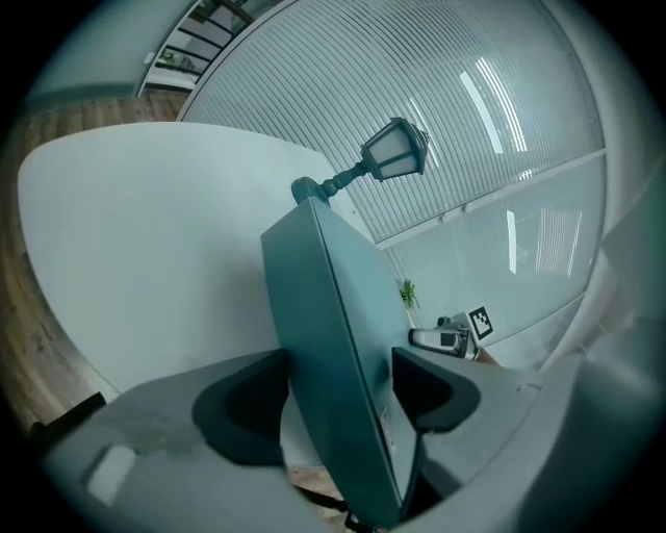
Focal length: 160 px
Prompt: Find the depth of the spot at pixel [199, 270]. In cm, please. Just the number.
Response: 7.2

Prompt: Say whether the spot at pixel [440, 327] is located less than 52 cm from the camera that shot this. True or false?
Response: True

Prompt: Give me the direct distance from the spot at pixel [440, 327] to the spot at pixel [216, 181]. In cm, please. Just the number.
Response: 38.3

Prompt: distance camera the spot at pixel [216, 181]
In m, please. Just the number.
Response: 0.099

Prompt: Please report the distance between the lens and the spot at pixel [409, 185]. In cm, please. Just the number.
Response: 47.5

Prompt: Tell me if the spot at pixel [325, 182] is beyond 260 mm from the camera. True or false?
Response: False

